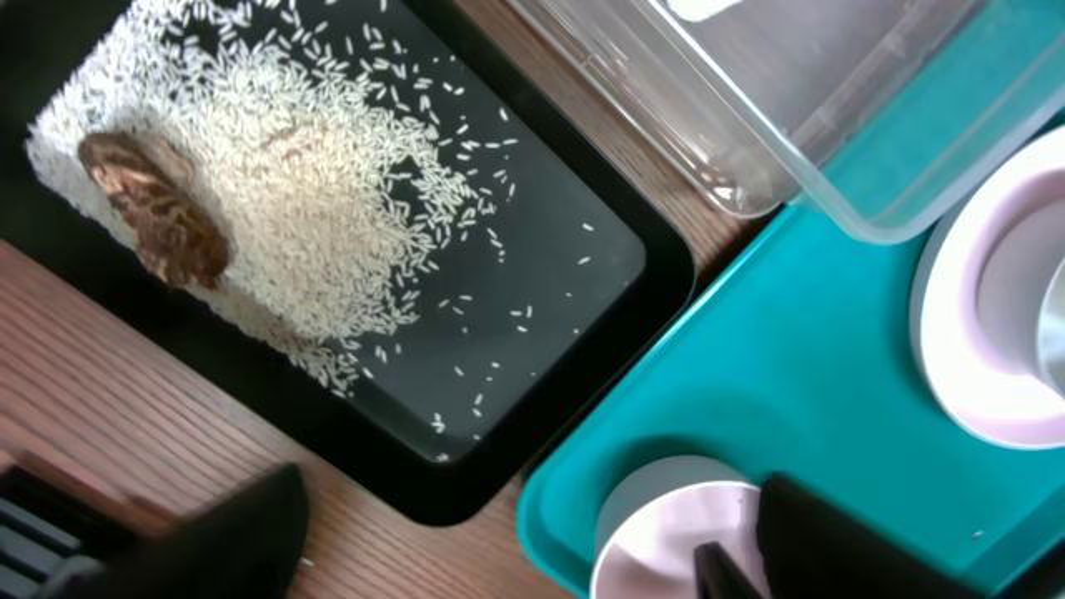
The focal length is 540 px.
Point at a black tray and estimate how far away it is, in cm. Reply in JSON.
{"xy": [604, 301], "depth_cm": 28.4}
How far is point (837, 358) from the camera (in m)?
0.308
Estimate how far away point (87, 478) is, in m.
0.280
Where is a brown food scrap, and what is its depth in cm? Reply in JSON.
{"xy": [183, 252], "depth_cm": 23.1}
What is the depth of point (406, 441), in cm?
29.4
